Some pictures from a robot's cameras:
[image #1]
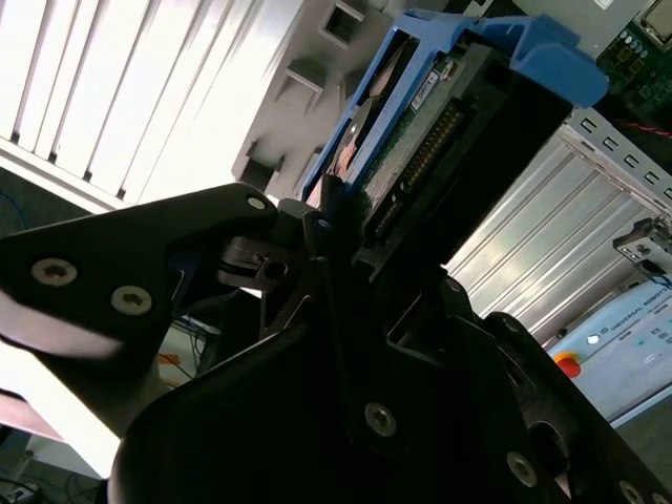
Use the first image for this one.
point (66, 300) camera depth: 6.7 cm.
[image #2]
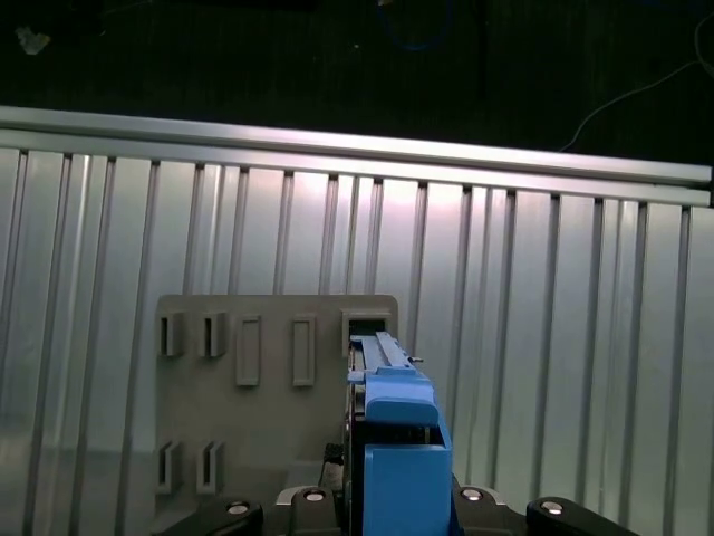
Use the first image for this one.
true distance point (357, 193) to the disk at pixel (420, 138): 3.9 cm.
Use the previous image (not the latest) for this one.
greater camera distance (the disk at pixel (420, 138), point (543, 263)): Point (543, 263).
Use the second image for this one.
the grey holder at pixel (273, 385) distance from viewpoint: 37.5 cm.
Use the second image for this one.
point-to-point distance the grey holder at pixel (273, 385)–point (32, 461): 22.2 cm.
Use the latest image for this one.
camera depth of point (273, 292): 38.5 cm.
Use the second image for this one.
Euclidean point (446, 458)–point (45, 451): 41.7 cm.
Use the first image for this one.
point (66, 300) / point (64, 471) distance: 272.0 cm.
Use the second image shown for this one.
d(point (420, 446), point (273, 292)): 29.2 cm.
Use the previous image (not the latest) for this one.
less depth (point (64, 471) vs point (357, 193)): Point (357, 193).
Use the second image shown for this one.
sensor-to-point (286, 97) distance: 121.3 cm.
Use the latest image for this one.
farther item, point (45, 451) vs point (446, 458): Point (45, 451).
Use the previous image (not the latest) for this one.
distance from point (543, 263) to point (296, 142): 34.5 cm.
